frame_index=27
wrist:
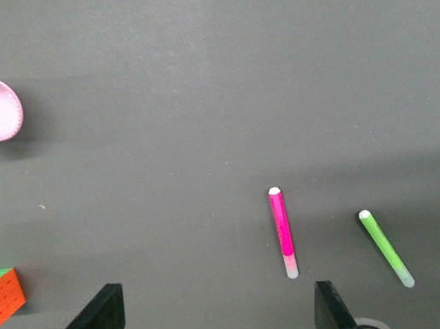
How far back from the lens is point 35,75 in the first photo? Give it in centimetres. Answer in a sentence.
The depth of point 35,75 in the first photo is 43.4 cm.
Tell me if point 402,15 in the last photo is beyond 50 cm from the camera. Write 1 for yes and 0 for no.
0
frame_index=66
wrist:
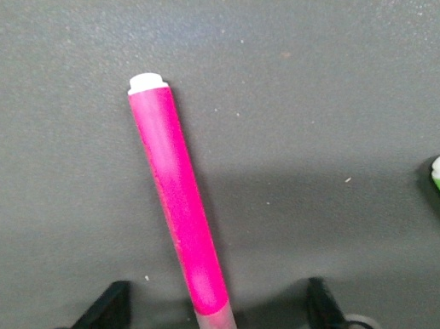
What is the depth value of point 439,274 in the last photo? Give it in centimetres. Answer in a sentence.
Relative to the camera, point 439,274 in the last photo sits at a depth of 14.0 cm.
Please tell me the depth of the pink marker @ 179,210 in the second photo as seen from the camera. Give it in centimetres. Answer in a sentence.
Measured from the camera, the pink marker @ 179,210 in the second photo is 12.6 cm away.
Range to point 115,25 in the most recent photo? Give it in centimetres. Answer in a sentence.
The depth at point 115,25 in the most recent photo is 13.0 cm.
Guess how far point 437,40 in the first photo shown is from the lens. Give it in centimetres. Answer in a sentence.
Along the camera's viewing axis, point 437,40 in the first photo shown is 37.7 cm out.
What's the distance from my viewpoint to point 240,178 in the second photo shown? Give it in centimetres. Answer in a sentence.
The camera sees point 240,178 in the second photo shown at a depth of 13.7 cm.
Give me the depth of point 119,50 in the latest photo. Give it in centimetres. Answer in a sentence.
Seen from the camera, point 119,50 in the latest photo lies at a depth of 13.1 cm.
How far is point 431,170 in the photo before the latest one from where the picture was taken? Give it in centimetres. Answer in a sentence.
Along the camera's viewing axis, point 431,170 in the photo before the latest one is 40.8 cm out.
